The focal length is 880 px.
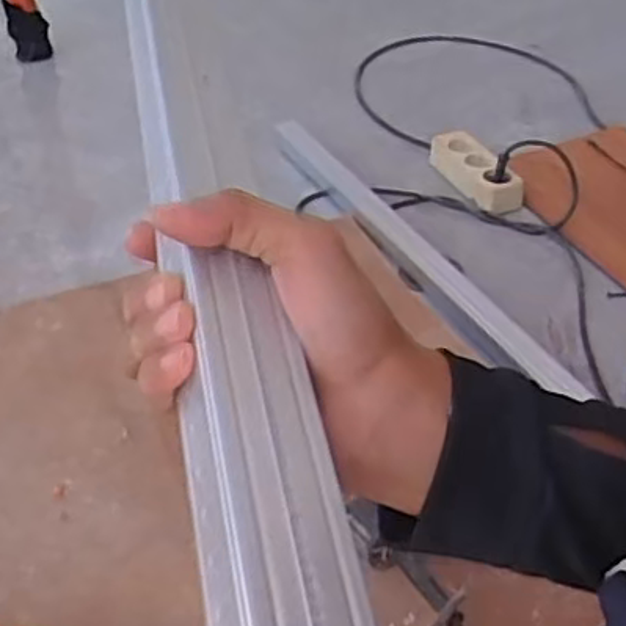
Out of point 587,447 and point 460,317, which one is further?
point 460,317

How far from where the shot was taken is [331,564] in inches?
9.75

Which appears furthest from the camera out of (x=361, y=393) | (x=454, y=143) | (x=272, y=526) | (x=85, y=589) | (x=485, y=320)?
(x=454, y=143)

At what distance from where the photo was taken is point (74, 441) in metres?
0.819

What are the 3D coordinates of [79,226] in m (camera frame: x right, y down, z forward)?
(-0.282, -0.108, 1.121)

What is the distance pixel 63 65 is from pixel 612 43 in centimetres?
96.8

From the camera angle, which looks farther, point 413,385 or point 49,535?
point 49,535

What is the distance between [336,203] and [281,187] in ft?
0.373

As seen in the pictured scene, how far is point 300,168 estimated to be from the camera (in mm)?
1215

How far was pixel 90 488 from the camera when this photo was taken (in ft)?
2.575

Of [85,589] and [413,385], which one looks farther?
[85,589]

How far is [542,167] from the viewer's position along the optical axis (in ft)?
3.708

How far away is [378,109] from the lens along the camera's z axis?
1.354 meters

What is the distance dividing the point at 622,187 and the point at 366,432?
36.67 inches

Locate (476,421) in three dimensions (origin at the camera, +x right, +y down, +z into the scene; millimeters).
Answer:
(58, 38, 310)

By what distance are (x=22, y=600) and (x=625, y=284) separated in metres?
0.684

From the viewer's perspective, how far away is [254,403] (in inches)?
11.18

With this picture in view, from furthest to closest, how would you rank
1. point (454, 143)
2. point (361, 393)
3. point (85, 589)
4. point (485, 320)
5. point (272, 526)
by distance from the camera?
point (454, 143) → point (485, 320) → point (85, 589) → point (361, 393) → point (272, 526)

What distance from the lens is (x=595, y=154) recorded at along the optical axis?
1.169 m

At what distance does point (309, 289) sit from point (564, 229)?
2.666 ft

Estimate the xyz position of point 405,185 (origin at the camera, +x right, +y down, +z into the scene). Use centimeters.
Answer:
(12.2, -16.8, 115.0)

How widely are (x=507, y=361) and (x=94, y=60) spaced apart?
0.994 metres

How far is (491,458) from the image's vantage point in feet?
1.014
